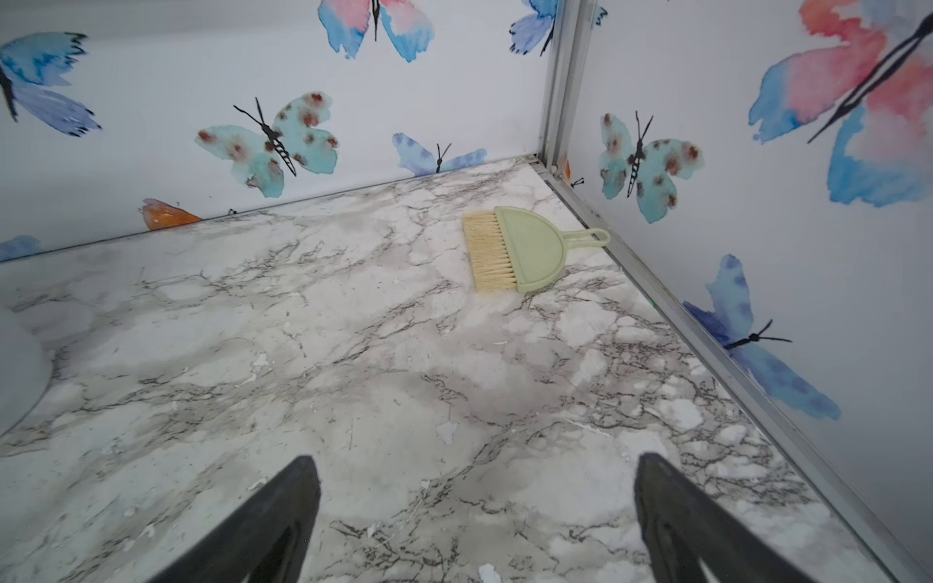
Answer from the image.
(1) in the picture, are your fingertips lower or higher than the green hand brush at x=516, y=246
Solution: In the picture, the fingertips appear lower than the green hand brush at x=516, y=246.
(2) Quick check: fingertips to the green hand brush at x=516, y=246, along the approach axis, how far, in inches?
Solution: 10.5 in.
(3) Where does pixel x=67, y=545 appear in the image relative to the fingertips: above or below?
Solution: In the image, pixel x=67, y=545 is below the fingertips.
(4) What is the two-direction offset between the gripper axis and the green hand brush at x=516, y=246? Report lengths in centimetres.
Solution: Move the gripper 4.8 cm to the right and 2.8 cm down.
